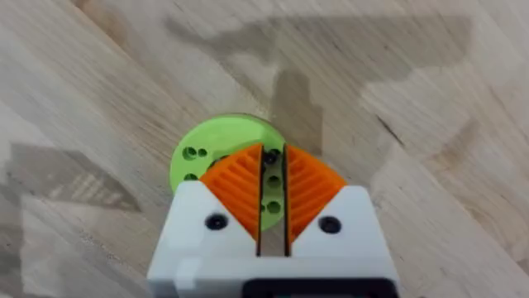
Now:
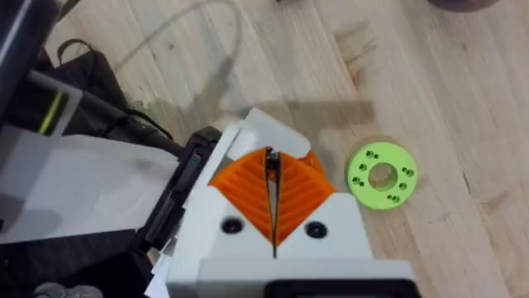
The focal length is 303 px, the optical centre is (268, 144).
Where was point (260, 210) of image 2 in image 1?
on the gripper
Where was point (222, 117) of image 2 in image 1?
out of view
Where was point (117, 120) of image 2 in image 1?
out of view
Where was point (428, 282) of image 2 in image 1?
out of view
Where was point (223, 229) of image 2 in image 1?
on the gripper
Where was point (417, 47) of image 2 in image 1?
out of view
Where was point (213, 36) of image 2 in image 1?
out of view
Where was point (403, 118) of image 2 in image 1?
[231, 66]
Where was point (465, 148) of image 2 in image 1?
[365, 74]
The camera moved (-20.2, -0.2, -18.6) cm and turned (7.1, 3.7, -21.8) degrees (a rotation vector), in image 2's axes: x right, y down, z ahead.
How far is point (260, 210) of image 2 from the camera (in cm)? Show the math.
Same point in image 1: it moves with the camera, so can't triangulate
Depth ≈ 13.1 cm
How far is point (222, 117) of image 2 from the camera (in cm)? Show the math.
Same point in image 1: out of view, so can't triangulate
Depth ≈ 40.8 cm
